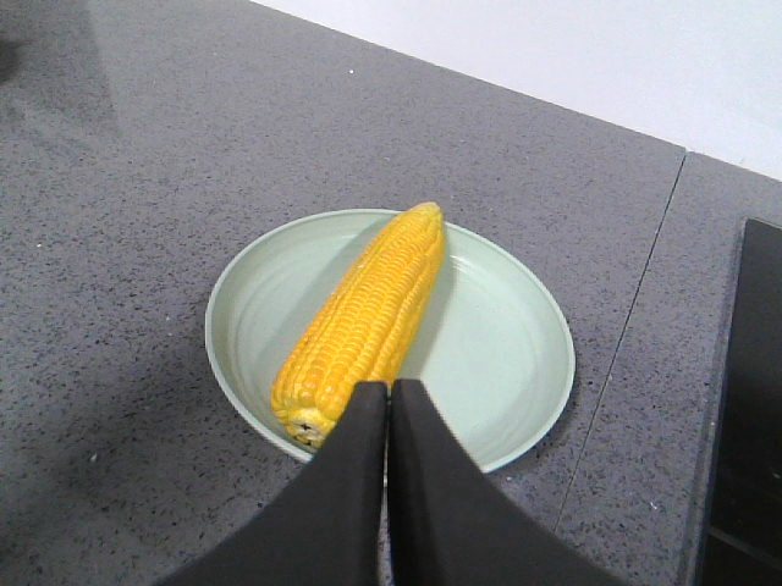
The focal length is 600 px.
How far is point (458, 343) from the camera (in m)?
0.323
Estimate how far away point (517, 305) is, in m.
0.344
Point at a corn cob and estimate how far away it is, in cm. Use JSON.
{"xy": [359, 336], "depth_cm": 28.0}
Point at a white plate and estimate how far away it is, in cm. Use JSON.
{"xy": [493, 357], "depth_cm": 31.8}
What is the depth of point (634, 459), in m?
0.290
